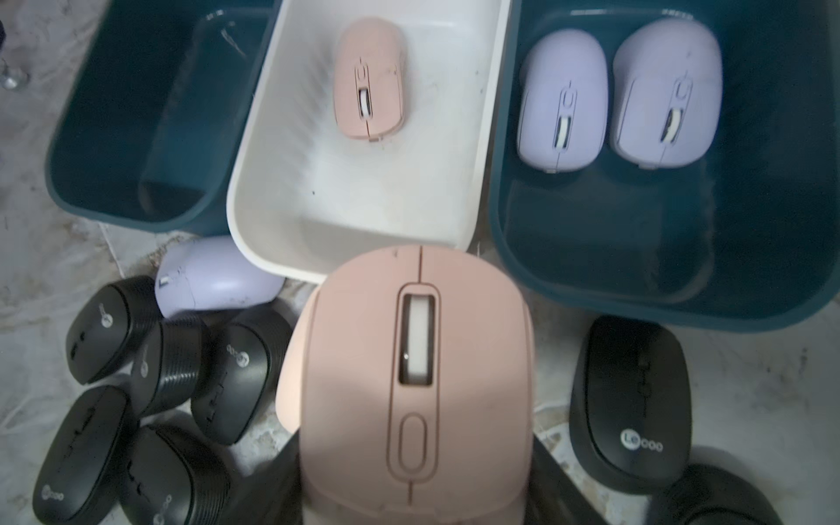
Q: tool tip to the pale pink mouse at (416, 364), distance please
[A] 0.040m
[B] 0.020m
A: [A] 0.040m
